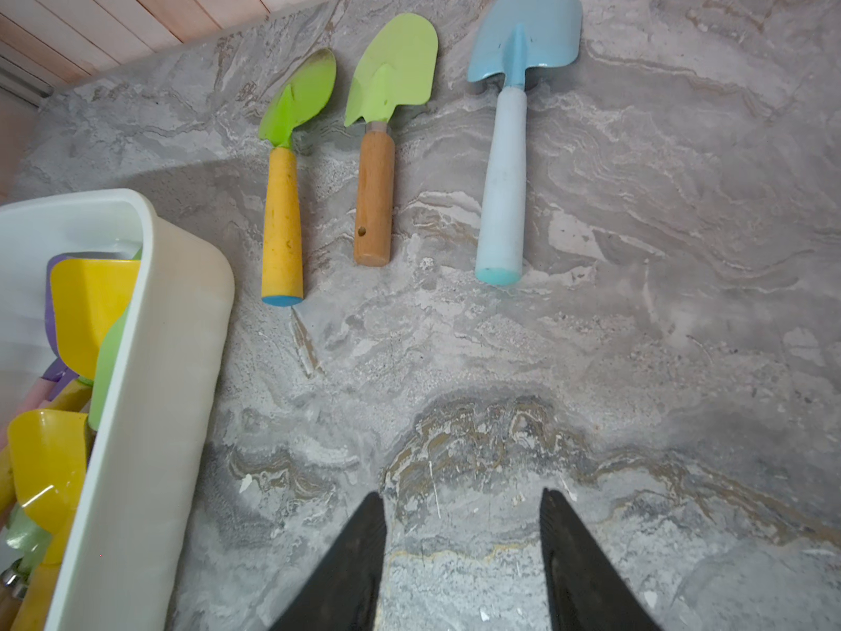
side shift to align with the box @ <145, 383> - 18.2 centimetres left
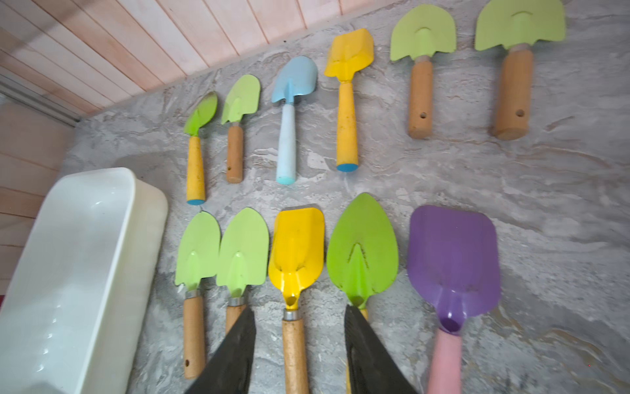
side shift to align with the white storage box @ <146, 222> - 22.1 centimetres left
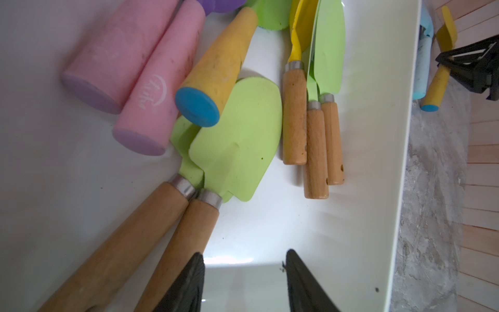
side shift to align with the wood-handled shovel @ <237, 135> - 0.6 centimetres left
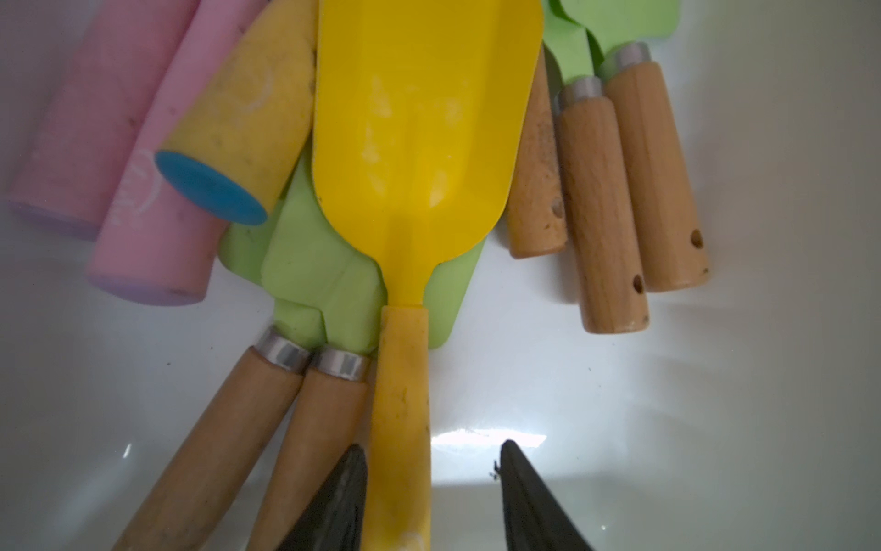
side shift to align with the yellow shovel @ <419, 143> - 0.4 centimetres left
